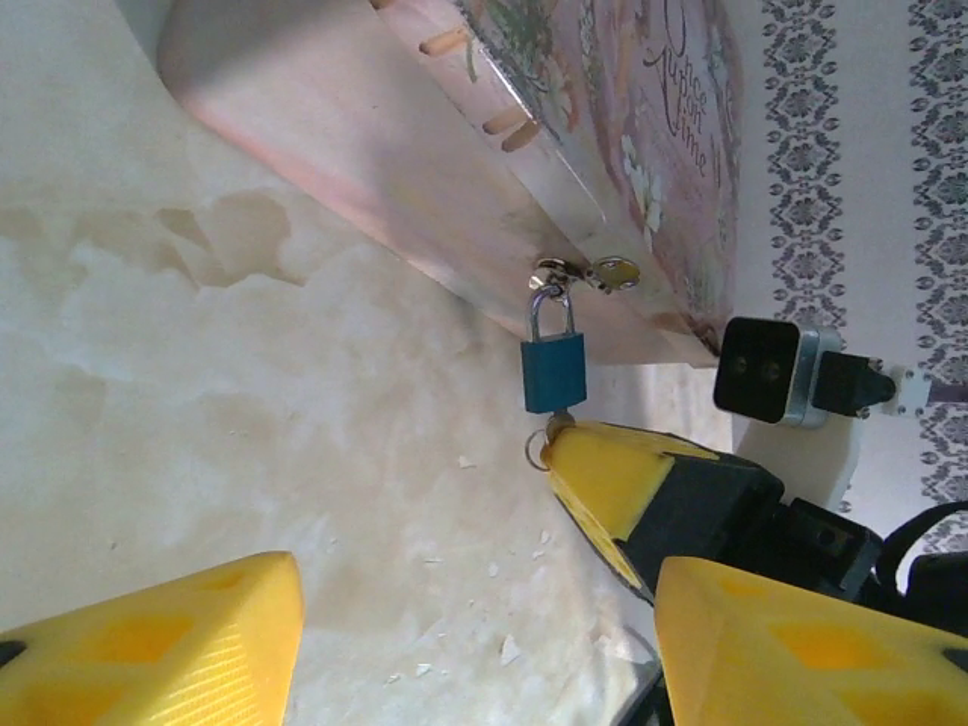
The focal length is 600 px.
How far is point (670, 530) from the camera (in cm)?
20.0
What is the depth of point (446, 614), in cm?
23.8
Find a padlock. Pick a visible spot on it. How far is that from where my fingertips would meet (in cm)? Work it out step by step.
Where the fingertips would meet: at (479, 585), depth ≈ 9.4 cm
Padlock: at (552, 362), depth ≈ 20.0 cm
Ahead = object depth − fingertip depth = 20.0 − 9.4 = 10.6 cm
Right of the fingertips ≈ 2.6 cm
Down from the fingertips ≈ -3.6 cm
Distance = √(ahead² + right² + down²) = √(10.6² + 2.6² + (-3.6)²) = 11.5 cm
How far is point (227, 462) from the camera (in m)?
0.16
